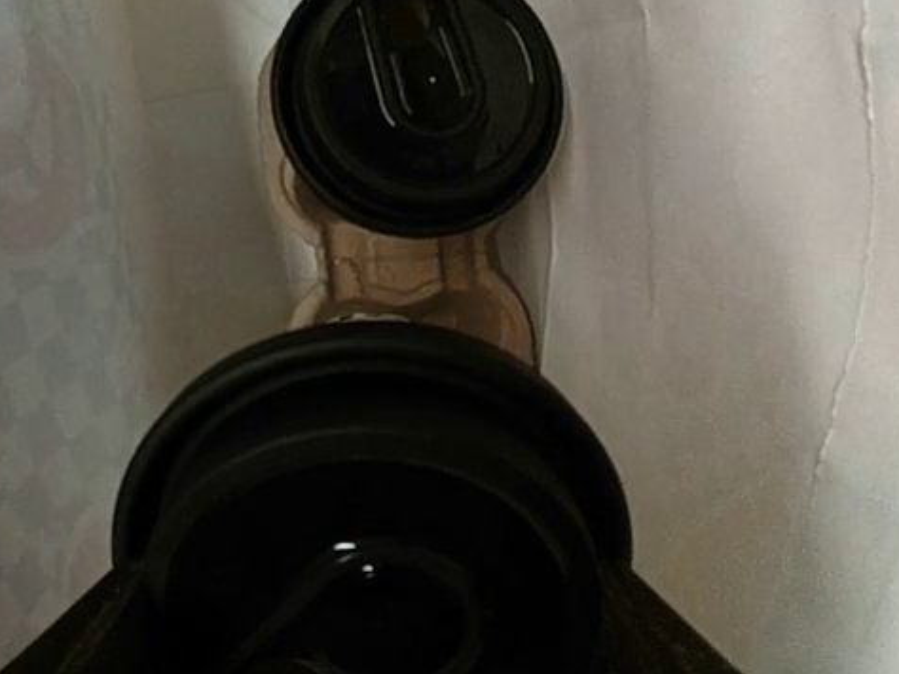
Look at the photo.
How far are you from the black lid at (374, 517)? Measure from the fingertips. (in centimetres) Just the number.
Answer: 2.6
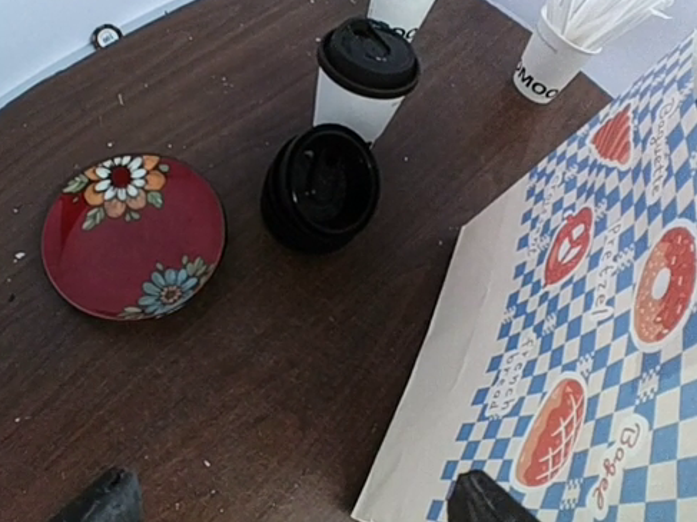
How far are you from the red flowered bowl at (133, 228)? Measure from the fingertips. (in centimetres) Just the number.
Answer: 33.9
